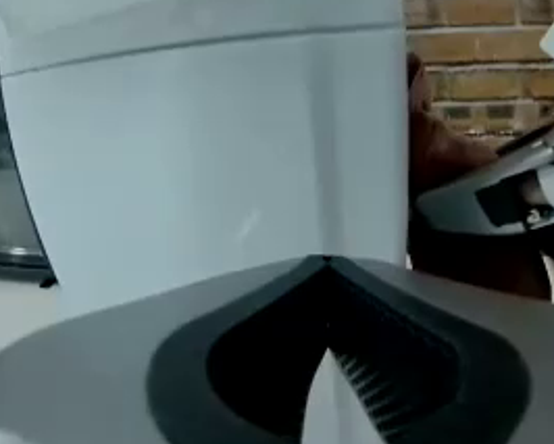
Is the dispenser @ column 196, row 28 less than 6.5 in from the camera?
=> Yes.
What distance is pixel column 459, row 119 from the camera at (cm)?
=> 44.4 cm.
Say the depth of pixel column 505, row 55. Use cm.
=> 36.0 cm.
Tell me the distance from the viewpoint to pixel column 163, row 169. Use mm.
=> 157 mm.
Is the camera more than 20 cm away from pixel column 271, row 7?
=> No.
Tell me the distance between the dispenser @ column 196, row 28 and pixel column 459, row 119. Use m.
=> 0.478 m.
